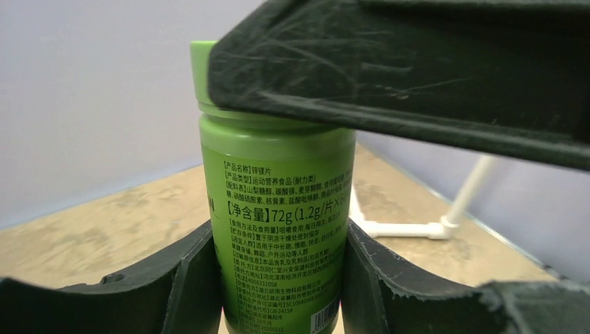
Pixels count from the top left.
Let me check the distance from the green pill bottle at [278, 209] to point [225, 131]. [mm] 25 millimetres.
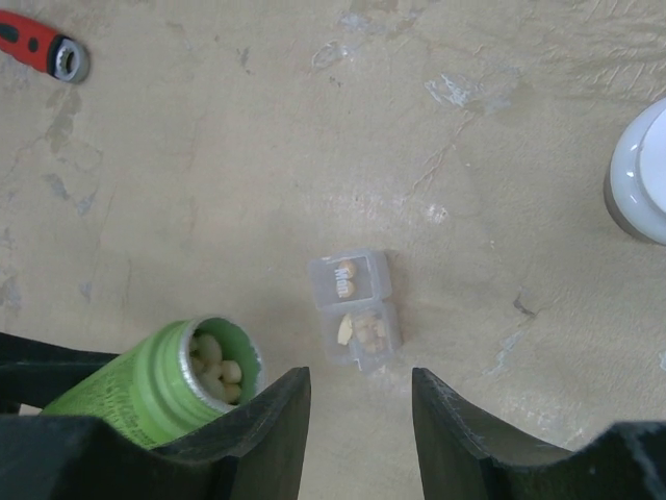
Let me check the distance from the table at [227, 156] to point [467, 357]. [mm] 198 millimetres.
